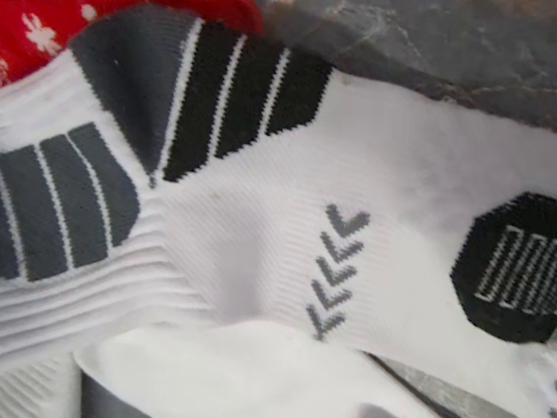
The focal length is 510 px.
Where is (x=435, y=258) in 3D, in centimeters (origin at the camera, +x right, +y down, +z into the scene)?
(4.9, 1.4, 15.2)

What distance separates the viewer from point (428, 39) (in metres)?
0.153

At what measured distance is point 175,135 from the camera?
0.159 meters

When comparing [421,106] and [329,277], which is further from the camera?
[329,277]

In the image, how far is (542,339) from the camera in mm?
152

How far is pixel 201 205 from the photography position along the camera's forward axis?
0.534 feet

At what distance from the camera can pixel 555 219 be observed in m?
0.138

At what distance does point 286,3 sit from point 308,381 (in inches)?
4.80

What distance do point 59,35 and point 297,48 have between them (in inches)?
3.01

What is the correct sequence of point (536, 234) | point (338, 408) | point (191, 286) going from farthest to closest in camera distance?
1. point (338, 408)
2. point (191, 286)
3. point (536, 234)

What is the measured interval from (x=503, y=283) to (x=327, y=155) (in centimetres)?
6.4

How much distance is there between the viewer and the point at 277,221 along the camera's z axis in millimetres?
168

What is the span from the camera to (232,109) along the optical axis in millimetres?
154

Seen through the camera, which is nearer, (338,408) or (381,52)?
(381,52)

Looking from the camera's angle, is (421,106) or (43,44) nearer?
(421,106)

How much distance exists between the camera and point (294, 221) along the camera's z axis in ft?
0.550

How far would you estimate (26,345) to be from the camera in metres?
0.171

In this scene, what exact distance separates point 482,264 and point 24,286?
14.4 centimetres

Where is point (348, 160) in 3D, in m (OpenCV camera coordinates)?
(0.023, -0.014, 0.156)

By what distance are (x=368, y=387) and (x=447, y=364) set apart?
3.0 cm

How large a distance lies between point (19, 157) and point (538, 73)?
0.542 ft

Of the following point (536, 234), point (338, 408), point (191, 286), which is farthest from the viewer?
point (338, 408)

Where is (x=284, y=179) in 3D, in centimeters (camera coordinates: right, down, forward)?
(0.3, -0.9, 16.2)
